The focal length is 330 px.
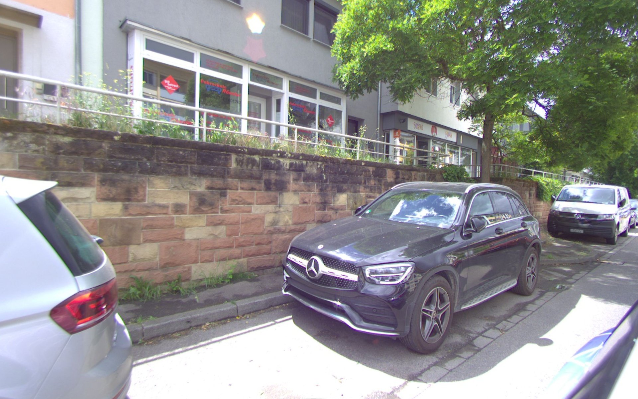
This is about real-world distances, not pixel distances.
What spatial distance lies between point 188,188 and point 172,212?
13.8 inches

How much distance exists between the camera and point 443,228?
358cm

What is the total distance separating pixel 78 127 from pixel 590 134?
370 inches

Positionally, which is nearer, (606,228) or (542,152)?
(606,228)

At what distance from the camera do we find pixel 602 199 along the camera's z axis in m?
11.2

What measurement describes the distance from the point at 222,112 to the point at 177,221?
1580 millimetres

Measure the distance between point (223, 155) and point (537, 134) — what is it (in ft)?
40.2

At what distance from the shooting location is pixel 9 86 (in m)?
6.18

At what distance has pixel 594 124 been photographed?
715 centimetres

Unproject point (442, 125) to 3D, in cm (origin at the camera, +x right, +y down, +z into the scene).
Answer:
(628, -330, 1621)

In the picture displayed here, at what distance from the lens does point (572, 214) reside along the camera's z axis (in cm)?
1104

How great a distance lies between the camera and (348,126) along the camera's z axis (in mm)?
12666

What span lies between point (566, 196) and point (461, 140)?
6.05m

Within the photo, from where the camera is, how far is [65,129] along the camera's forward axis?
3332 mm

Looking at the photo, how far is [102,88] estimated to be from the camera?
145 inches

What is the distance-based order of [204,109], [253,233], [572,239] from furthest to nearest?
1. [572,239]
2. [253,233]
3. [204,109]

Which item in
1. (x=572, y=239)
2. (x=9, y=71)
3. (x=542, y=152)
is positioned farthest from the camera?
(x=542, y=152)

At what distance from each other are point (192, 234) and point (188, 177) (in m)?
0.72

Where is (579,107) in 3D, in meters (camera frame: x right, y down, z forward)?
(5.85, -1.88, 7.29)

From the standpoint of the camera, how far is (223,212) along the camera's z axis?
178 inches

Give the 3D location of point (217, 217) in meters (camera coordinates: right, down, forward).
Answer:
(-1.32, 0.29, 4.47)

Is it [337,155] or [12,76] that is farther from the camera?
[337,155]

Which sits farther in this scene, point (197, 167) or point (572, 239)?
point (572, 239)
